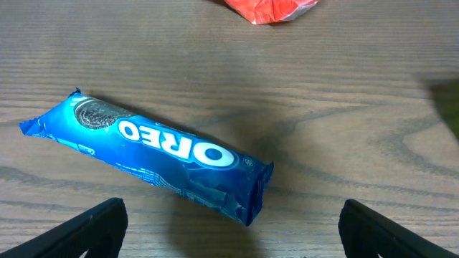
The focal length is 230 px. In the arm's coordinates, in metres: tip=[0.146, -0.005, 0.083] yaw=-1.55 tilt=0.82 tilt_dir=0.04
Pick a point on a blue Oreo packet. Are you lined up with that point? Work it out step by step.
Blue Oreo packet: pixel (216, 175)
Where the gripper would land if lowered straight down: (230, 213)
Error right in the picture ≈ -0.009 m
Error up in the picture ≈ 0.024 m
Picture right, in the arm's axes = (cos(yaw), sin(yaw)) = (cos(-1.55), sin(-1.55)) = (0.021, -1.000)
Picture up, in the arm's axes = (-sin(yaw), cos(yaw)) = (1.000, 0.021)
Move = error right * picture right + error up * picture up = -0.009 * (0.021, -1.000) + 0.024 * (1.000, 0.021) = (0.024, 0.010) m
Goal = tip + move = (0.146, -0.005) + (0.024, 0.010) = (0.170, 0.005) m
Length of the move = sqrt(0.024^2 + 0.010^2) = 0.026 m
Lined up (within 0.02 m)? 0.026 >= 0.02, so no
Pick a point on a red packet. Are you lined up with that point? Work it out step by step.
Red packet: pixel (263, 11)
Where the gripper would land if lowered straight down: (230, 213)
Error right in the picture ≈ 0.031 m
Error up in the picture ≈ 0.195 m
Picture right, in the arm's axes = (cos(yaw), sin(yaw)) = (cos(-1.55), sin(-1.55)) = (0.021, -1.000)
Picture up, in the arm's axes = (-sin(yaw), cos(yaw)) = (1.000, 0.021)
Move = error right * picture right + error up * picture up = 0.031 * (0.021, -1.000) + 0.195 * (1.000, 0.021) = (0.196, -0.027) m
Goal = tip + move = (0.146, -0.005) + (0.196, -0.027) = (0.342, -0.032) m
Length of the move = sqrt(0.196^2 + (-0.027)^2) = 0.198 m
Lined up (within 0.02 m)? 0.198 >= 0.02, so no
